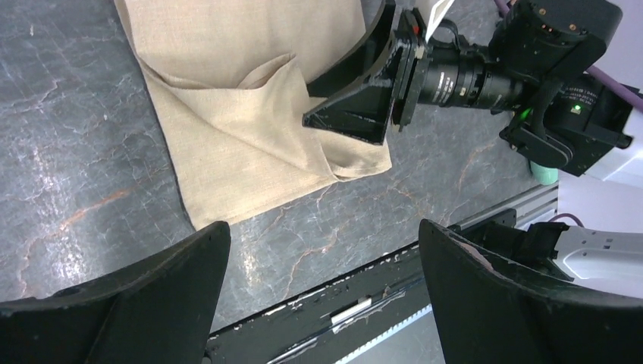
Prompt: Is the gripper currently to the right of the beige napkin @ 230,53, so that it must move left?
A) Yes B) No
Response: A) Yes

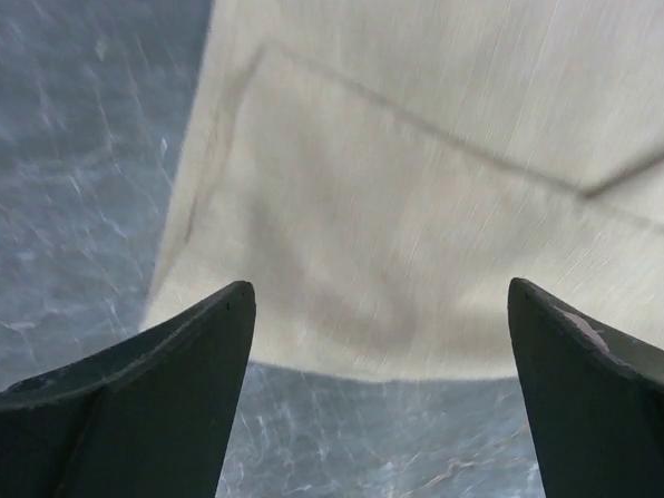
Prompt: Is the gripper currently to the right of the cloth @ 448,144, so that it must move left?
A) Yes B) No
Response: B) No

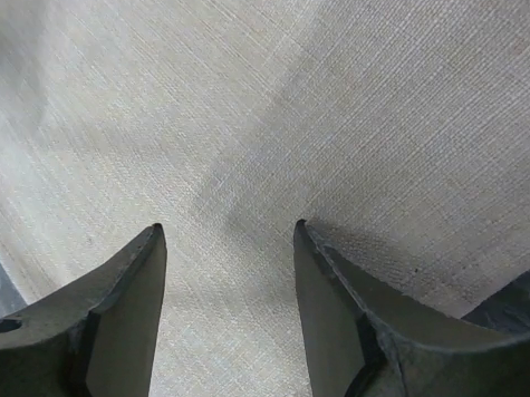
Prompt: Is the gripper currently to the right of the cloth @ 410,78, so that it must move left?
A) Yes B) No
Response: B) No

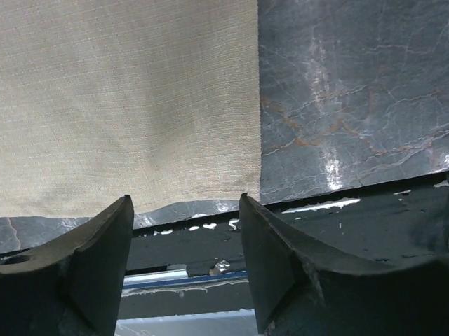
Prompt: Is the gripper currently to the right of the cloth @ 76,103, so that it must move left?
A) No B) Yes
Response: B) Yes

